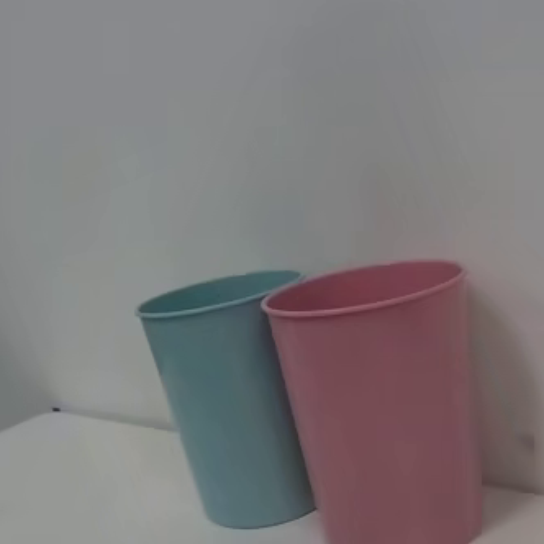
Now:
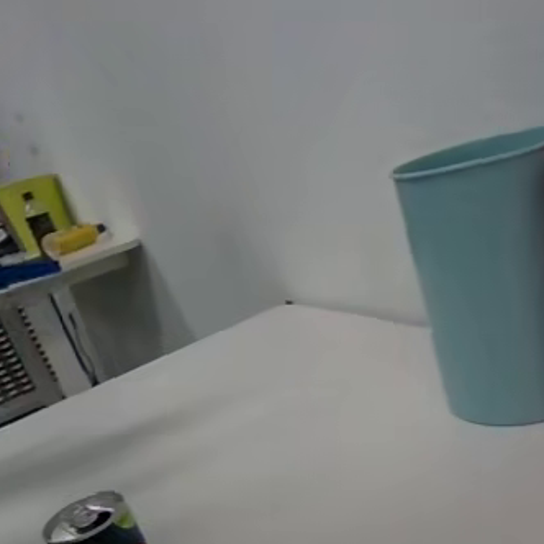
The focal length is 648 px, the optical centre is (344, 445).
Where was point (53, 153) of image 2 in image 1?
out of view
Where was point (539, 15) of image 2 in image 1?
[261, 185]
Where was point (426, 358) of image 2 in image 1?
[187, 465]
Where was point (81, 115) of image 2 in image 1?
out of view
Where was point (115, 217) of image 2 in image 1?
out of view
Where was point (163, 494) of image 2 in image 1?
out of view
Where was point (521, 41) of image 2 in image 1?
[249, 202]
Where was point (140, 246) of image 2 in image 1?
out of view
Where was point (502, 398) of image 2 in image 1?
[249, 505]
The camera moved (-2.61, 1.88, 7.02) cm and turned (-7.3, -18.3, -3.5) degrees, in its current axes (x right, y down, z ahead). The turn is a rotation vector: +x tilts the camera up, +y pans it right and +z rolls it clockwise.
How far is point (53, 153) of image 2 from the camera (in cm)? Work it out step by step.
Match in image 1: out of view, so can't triangulate
Depth by eye ≈ 203.0 cm
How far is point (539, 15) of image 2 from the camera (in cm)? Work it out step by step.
Match in image 1: (261, 185)
Lens distortion: too large to triangulate
Depth by eye ≈ 54.1 cm
